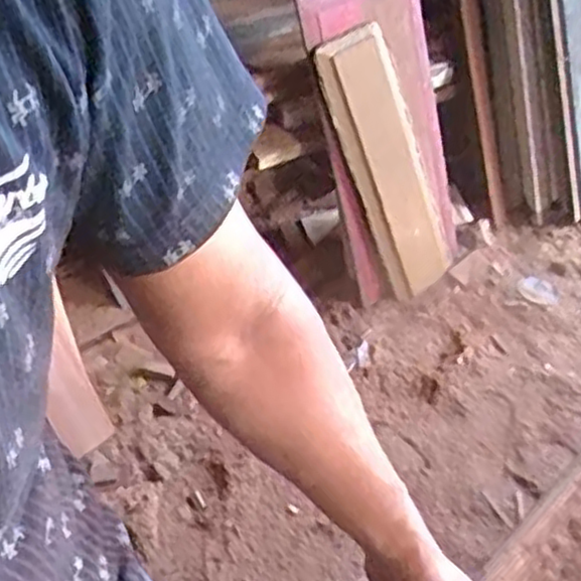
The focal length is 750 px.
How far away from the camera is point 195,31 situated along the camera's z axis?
32.4 centimetres

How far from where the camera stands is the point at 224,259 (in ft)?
1.244

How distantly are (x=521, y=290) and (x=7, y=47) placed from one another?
5.924ft

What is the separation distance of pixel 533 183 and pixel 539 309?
345 mm

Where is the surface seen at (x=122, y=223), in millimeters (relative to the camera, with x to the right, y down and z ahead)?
(-73, -29, 323)

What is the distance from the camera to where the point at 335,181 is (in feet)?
5.573

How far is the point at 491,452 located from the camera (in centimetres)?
157.2

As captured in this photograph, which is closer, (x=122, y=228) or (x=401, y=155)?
(x=122, y=228)

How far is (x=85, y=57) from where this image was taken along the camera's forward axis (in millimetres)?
249

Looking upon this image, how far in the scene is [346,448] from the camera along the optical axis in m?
0.502

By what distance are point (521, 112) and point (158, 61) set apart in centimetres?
171.4

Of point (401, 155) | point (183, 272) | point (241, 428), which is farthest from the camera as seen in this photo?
point (401, 155)

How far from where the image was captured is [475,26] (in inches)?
69.48

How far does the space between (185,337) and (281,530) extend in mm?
1141

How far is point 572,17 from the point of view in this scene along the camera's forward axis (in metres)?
1.689

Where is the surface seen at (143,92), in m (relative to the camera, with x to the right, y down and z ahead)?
(-0.057, -0.077, 0.288)

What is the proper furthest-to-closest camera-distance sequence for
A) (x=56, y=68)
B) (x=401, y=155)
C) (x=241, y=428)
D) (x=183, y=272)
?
(x=401, y=155) > (x=241, y=428) > (x=183, y=272) > (x=56, y=68)

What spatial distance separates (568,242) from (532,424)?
593mm

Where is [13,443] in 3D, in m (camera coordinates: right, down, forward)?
(-0.100, 0.055, 0.275)

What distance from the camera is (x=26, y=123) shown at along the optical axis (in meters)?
0.240

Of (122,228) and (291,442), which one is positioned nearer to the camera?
(122,228)

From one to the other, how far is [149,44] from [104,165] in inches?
1.95

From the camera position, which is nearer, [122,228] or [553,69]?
[122,228]
